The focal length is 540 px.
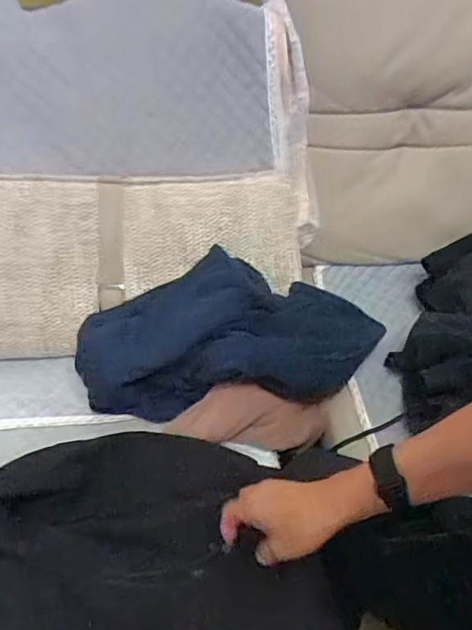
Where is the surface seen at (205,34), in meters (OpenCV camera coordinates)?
(-0.044, -0.436, 0.898)

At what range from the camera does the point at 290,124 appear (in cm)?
97.0

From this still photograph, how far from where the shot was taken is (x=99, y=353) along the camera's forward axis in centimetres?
80.5

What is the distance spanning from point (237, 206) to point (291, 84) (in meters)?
0.238

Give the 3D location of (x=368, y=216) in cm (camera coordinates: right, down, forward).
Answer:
(25.9, -18.9, 105.2)

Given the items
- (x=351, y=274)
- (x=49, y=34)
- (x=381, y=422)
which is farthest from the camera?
(x=351, y=274)

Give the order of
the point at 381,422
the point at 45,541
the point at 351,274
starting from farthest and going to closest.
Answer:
the point at 351,274 → the point at 381,422 → the point at 45,541

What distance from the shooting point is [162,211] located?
0.884 metres

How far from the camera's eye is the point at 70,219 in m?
0.867

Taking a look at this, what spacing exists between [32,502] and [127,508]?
0.115m

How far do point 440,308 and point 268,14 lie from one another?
0.546 m

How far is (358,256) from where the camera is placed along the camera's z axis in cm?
106.6

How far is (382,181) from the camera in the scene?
40.73 inches

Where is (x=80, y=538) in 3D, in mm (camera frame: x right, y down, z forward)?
(-193, 279, 664)

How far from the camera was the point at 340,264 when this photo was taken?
3.503 ft

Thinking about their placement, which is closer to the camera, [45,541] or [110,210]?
[45,541]

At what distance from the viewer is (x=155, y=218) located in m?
0.880

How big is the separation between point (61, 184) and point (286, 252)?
37.1 centimetres

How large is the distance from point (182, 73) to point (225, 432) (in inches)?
22.62

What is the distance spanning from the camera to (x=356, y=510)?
48.8 centimetres

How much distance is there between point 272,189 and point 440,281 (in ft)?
1.054

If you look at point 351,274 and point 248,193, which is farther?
point 351,274

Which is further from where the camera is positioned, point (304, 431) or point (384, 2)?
point (384, 2)
